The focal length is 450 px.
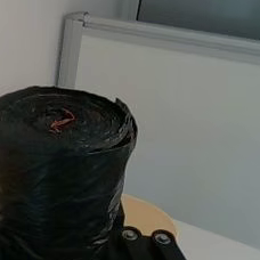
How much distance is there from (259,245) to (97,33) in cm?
41.5

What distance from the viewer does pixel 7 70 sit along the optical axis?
2.051 ft

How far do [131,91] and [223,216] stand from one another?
24.3 cm

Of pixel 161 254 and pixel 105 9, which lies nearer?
pixel 161 254

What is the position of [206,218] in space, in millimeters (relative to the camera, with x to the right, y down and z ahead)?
(119, 142, 745)

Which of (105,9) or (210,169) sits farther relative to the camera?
(105,9)

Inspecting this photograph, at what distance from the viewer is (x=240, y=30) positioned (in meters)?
0.828

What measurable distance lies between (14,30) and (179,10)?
34.6 cm

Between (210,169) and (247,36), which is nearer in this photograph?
(210,169)

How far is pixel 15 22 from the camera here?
24.15 inches

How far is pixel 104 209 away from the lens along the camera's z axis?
0.469 feet

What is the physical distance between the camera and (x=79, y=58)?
0.757 metres

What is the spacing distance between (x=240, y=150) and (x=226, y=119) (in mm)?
50

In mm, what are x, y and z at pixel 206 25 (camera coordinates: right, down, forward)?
(129, -182, 843)

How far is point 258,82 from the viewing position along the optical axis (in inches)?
26.22

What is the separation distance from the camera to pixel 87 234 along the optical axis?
0.143 meters

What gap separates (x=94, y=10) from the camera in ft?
2.808
